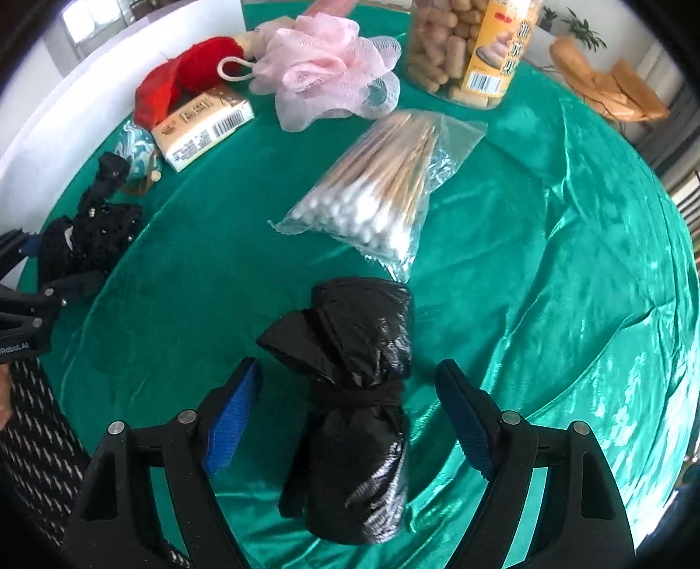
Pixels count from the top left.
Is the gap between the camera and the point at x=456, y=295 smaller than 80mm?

no

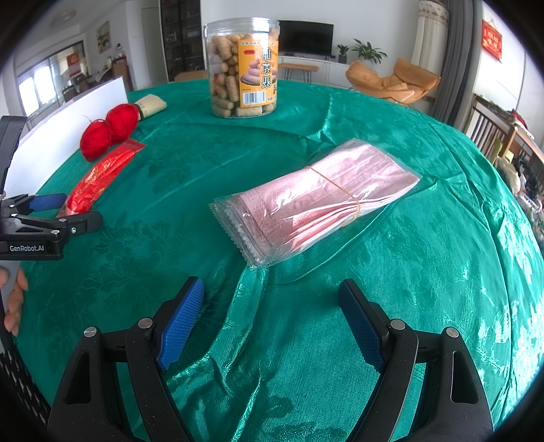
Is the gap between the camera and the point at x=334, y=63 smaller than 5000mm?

yes

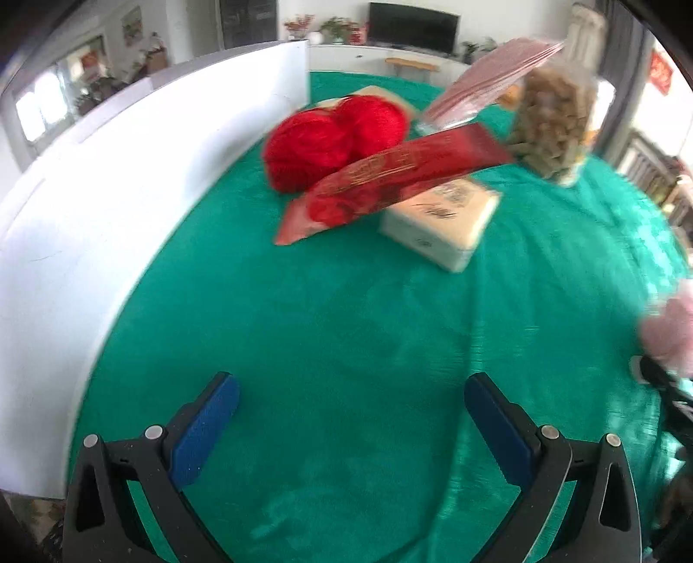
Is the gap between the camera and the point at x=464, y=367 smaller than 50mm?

no

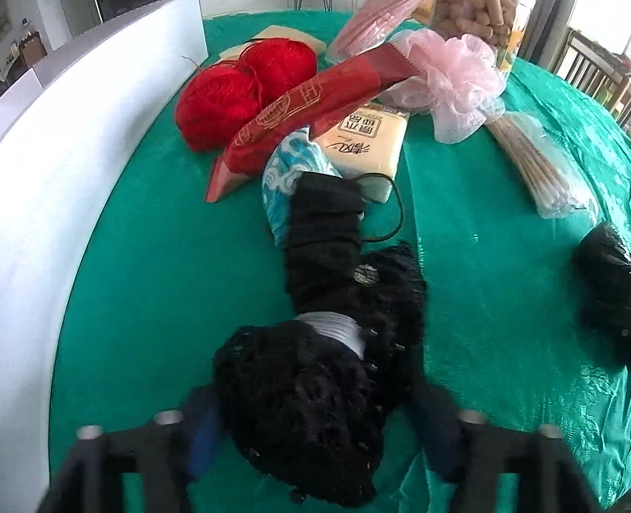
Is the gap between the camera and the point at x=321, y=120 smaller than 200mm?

yes

